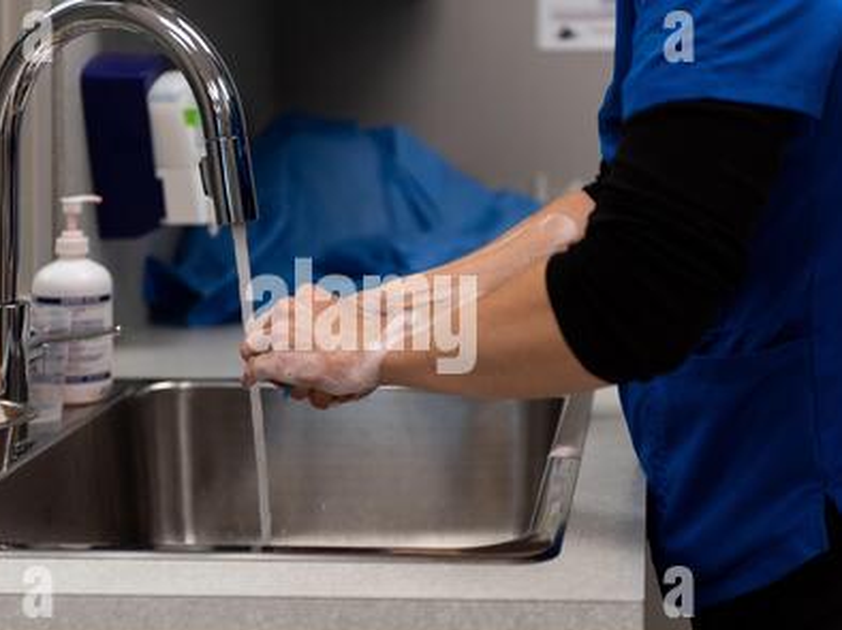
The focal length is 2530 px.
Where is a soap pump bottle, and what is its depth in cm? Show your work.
Location: (78, 306)
Edge pixels: (67, 197), (88, 402)
Size in the image = √((88 - 67)² + (402 - 197)²) = 206 px
Actual size ≈ 20.3 cm
Depth = focal length × actual size / size in the image = 2530 × 20.3 / 206 = 249.3 cm
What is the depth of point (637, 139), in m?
1.873
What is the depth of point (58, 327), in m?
2.481
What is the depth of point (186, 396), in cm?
264.9
